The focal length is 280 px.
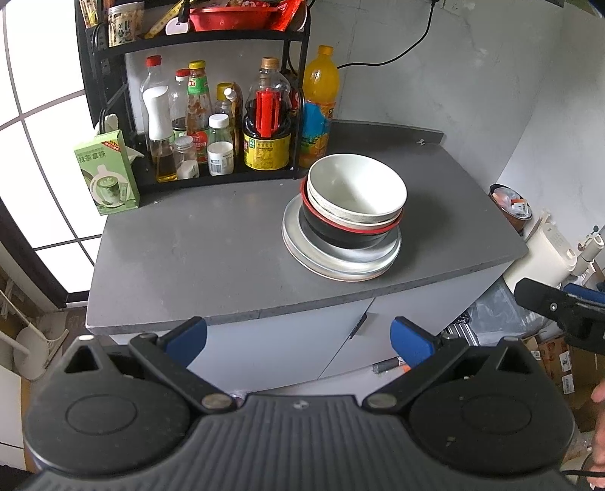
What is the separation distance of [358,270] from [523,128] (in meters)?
1.229

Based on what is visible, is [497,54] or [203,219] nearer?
[203,219]

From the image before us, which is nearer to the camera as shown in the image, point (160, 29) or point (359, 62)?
point (160, 29)

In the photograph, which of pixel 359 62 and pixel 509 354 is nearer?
pixel 509 354

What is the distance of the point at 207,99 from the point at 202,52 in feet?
0.534

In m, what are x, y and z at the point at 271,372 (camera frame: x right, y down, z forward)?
(-0.075, 0.338, 0.733)

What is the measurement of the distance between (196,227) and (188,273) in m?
0.102

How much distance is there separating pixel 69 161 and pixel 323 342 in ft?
2.849

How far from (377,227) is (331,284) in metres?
0.119

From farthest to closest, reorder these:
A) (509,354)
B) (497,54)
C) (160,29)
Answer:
(497,54), (160,29), (509,354)

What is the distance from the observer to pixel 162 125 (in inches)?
17.92

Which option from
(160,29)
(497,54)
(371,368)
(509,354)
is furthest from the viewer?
(371,368)

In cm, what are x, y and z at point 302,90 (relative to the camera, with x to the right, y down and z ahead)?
(0.7, -31.0, 47.8)

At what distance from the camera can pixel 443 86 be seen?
2.302 ft

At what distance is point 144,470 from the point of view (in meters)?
0.034

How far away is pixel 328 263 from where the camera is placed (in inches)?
16.51

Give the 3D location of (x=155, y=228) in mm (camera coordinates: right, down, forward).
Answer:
(-266, -44, 475)

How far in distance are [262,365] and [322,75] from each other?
2.179ft

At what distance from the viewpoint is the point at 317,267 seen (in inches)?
16.43

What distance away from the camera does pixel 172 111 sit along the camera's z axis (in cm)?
49.6

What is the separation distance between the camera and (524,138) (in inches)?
36.16

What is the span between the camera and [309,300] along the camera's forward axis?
422 millimetres

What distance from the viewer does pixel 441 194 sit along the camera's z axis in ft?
2.156
